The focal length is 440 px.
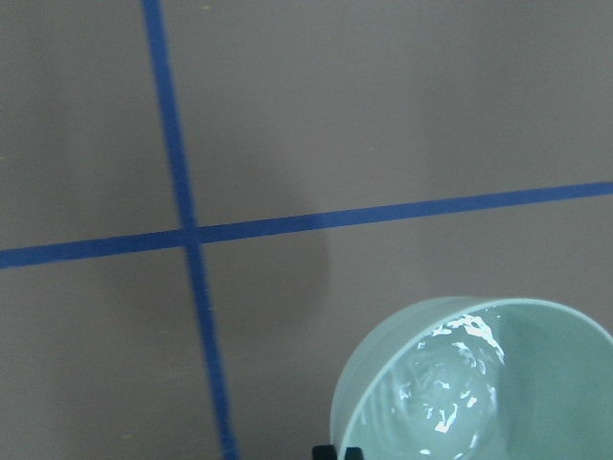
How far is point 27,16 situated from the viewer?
23.3cm

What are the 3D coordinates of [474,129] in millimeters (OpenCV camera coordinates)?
(113, -69, 299)

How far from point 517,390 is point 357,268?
116mm

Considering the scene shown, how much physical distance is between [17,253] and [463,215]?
0.897ft

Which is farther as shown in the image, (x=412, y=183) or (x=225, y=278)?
(x=412, y=183)

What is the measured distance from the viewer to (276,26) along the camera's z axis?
0.263 m

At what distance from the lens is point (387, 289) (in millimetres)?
296

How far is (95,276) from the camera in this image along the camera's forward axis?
255 mm

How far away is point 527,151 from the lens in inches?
12.19

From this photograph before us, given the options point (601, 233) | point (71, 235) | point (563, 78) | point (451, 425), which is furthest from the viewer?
point (601, 233)

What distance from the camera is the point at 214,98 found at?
259 millimetres

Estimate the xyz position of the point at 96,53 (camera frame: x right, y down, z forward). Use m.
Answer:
(-0.115, -0.098, 0.243)

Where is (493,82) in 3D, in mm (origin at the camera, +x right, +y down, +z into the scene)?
(126, -100, 299)

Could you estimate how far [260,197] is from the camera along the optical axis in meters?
0.271

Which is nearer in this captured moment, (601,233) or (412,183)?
(412,183)

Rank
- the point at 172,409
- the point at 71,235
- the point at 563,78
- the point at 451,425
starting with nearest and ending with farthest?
the point at 451,425, the point at 71,235, the point at 172,409, the point at 563,78

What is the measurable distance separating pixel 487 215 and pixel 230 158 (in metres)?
0.178

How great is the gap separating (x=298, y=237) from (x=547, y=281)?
0.621 ft

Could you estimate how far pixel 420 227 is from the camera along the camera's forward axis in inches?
11.71

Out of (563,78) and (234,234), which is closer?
(234,234)

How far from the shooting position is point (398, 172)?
0.290 metres

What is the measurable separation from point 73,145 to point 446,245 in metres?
0.239

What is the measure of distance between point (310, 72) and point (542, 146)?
0.172 metres
